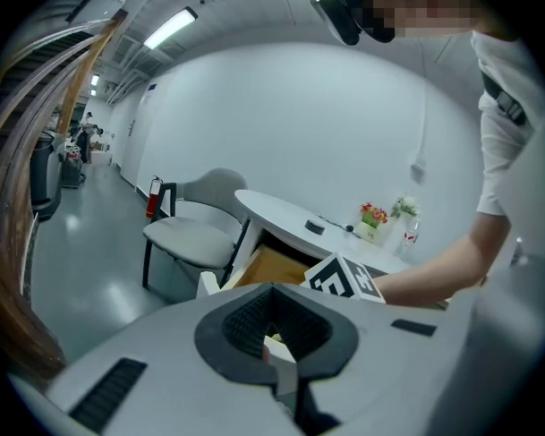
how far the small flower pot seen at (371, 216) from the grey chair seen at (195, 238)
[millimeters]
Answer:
914
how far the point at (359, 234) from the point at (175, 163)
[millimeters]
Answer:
1698
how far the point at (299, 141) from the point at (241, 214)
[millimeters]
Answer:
603
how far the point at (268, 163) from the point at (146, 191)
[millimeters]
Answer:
1807
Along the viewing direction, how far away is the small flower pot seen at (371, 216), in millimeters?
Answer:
623
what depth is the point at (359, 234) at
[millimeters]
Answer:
644
